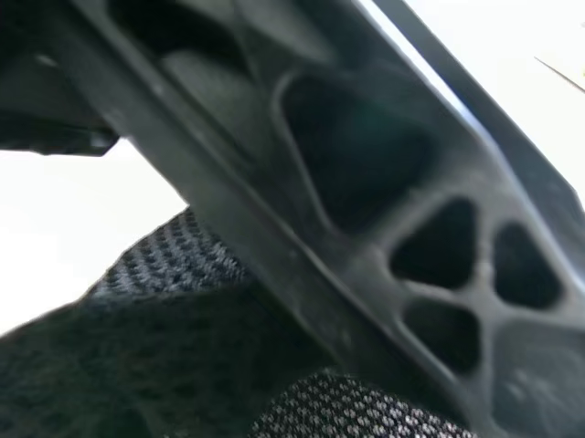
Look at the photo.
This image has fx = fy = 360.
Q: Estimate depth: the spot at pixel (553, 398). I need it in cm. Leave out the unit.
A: 5.1
